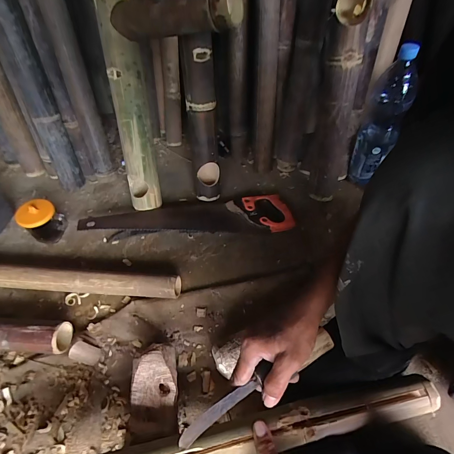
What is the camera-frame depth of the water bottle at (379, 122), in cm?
68.4
